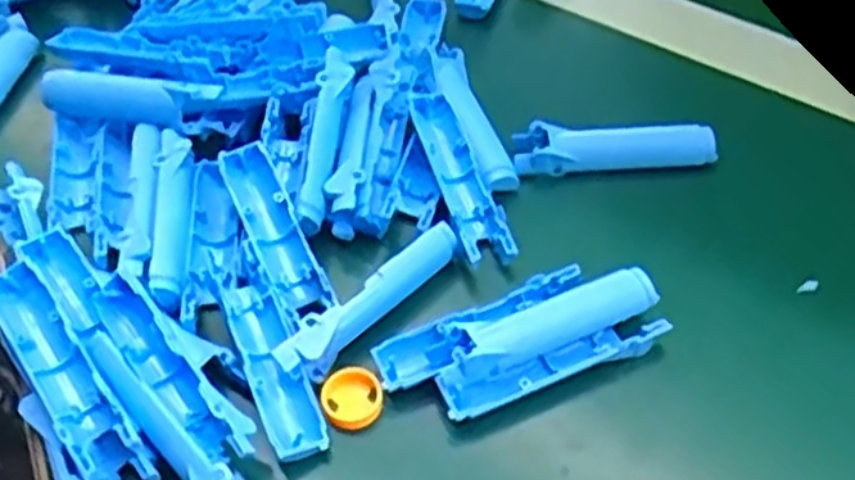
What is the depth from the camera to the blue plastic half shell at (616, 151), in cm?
35.4
